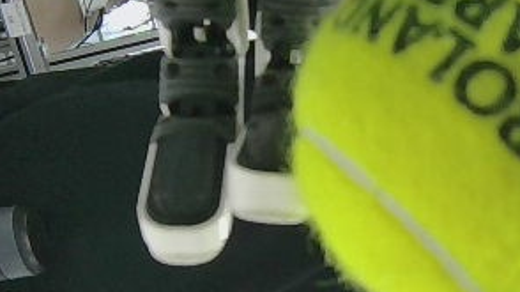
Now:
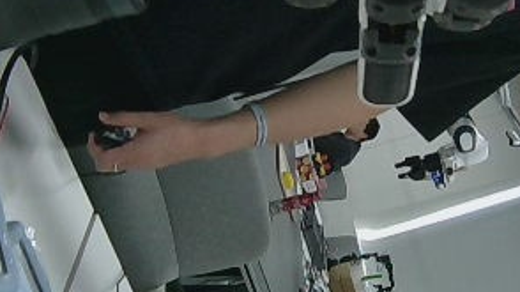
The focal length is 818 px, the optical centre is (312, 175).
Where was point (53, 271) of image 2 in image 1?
out of view
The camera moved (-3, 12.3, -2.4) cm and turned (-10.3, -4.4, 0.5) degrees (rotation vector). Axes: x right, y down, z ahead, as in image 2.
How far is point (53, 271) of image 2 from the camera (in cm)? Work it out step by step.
In image 1: out of view, so can't triangulate
Depth by eye ≈ 97.5 cm
